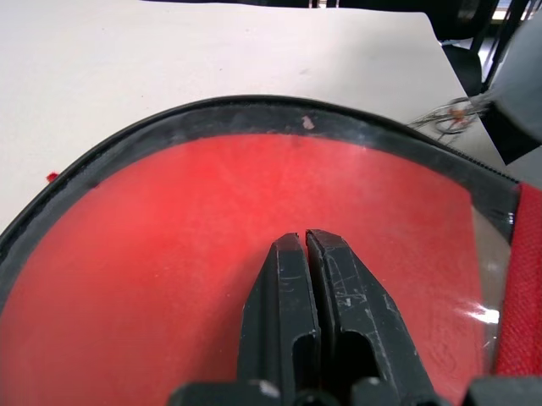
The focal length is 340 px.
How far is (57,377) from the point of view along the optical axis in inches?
3.37

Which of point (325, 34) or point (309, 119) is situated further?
point (325, 34)

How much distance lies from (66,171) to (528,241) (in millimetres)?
171

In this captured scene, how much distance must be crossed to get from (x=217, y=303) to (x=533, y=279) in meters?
0.10

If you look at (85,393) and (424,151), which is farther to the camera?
(424,151)

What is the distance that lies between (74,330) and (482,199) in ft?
0.49

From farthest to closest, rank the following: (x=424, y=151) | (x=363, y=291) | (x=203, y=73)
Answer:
(x=203, y=73), (x=424, y=151), (x=363, y=291)

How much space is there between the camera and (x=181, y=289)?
0.10 meters

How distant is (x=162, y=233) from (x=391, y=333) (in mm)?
83

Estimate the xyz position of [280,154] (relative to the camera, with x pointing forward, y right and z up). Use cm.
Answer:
(14.4, 0.5, 2.2)

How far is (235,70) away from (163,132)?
10.9 cm

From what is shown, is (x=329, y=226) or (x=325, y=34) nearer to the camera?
(x=329, y=226)

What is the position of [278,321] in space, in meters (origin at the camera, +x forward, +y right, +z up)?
(0.061, 0.002, -0.022)

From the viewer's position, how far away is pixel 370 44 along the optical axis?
0.29m

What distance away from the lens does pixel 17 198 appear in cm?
13.7

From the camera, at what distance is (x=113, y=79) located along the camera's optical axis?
0.717ft

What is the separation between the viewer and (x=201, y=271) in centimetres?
10.7

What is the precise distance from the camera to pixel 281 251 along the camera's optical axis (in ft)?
0.26

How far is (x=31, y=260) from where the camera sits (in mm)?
107

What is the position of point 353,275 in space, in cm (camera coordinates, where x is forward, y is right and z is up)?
(7.1, 1.8, -1.5)

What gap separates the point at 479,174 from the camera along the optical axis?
0.14 m

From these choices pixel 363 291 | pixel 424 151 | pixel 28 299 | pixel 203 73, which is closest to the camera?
pixel 363 291
